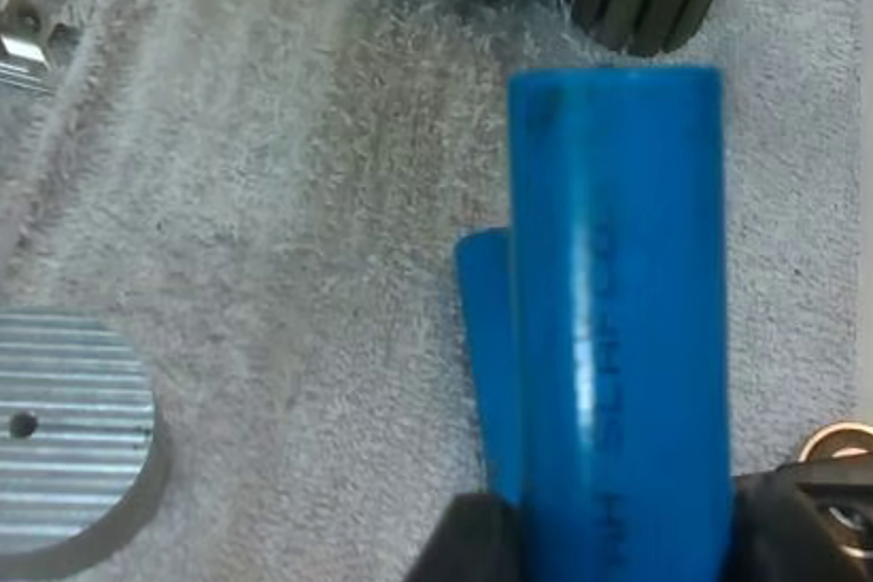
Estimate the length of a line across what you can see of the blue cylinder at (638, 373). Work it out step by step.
Actual size ≈ 1.4 cm
Edges: (521, 377), (725, 371)
Size in the image = sqrt((725 - 521)^2 + (377 - 371)^2) = 204 px
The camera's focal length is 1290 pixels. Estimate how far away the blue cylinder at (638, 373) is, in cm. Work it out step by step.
Depth = focal length * actual size / size in the image = 1290 * 1.4 / 204 = 8.9 cm
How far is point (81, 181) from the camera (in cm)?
30.5
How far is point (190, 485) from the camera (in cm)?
27.9
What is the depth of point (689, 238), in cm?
8.9
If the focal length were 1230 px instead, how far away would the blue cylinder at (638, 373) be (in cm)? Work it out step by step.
Depth = focal length * actual size / size in the image = 1230 * 1.4 / 204 = 8.4 cm
